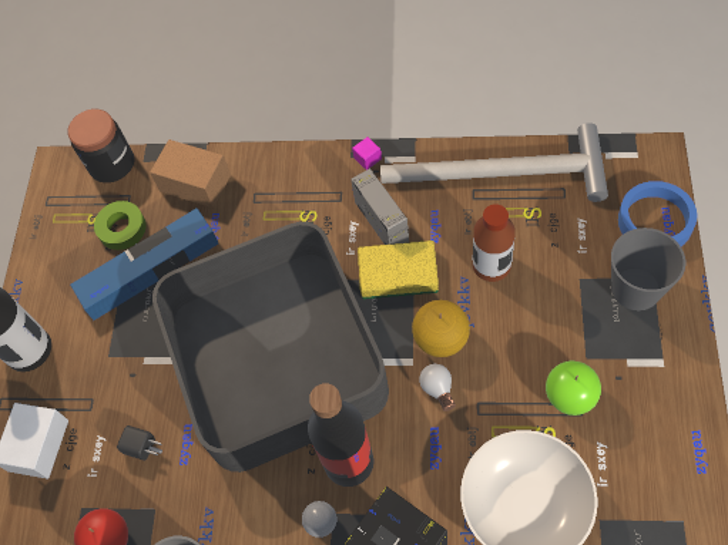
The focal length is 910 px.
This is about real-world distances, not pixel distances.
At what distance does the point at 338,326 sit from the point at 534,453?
290 millimetres

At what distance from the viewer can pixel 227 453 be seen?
102.7 cm

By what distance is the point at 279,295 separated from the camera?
1199 millimetres

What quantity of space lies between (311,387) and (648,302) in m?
0.43

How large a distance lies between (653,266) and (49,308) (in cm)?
79.3

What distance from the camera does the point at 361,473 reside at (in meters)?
1.05

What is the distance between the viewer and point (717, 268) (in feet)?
6.04

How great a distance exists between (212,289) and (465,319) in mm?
338

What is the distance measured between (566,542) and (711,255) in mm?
1025

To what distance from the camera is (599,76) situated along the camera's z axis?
2.08 meters

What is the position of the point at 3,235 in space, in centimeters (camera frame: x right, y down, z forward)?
(-80.5, -8.3, 202.4)

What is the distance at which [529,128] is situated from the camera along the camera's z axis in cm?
203.1

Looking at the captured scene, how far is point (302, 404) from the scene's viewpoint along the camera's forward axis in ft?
3.70

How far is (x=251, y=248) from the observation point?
115.6 centimetres

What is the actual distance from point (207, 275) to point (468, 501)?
0.43m

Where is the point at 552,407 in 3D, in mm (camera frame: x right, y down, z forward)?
(226, 162, 1102)

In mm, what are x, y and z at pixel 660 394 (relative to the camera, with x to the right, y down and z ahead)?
(354, 146, 1098)

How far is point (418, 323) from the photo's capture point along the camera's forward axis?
1.11m
